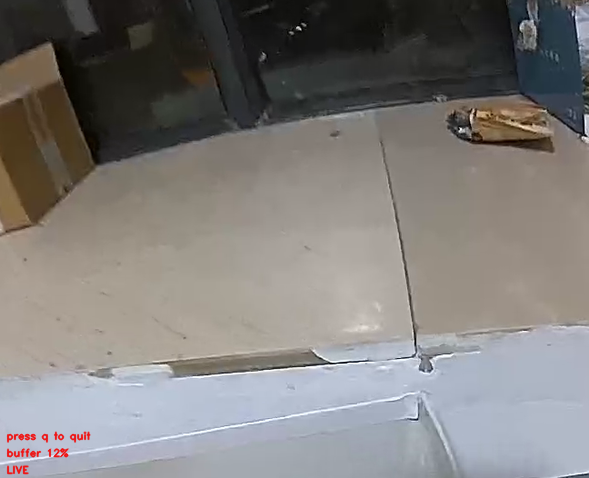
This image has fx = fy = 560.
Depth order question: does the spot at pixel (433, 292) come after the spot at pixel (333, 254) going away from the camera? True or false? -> false
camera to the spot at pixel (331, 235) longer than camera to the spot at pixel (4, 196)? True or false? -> false
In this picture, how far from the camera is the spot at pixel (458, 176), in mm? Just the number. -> 482
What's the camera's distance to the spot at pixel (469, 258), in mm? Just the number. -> 354
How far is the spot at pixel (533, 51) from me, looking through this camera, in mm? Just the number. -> 606
